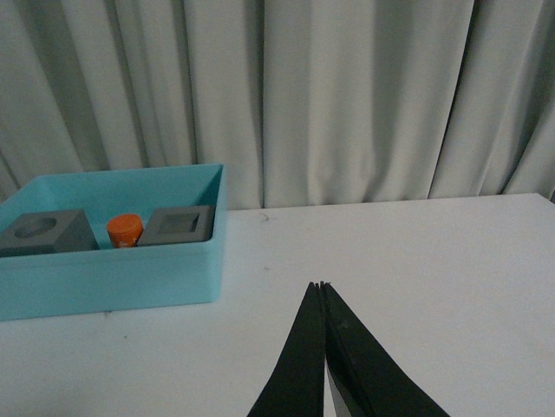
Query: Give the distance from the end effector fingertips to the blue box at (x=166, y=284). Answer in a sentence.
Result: Distance is 36.9cm.
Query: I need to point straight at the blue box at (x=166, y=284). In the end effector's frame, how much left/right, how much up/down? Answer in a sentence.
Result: Shift 14.8cm to the left and 22.5cm down.
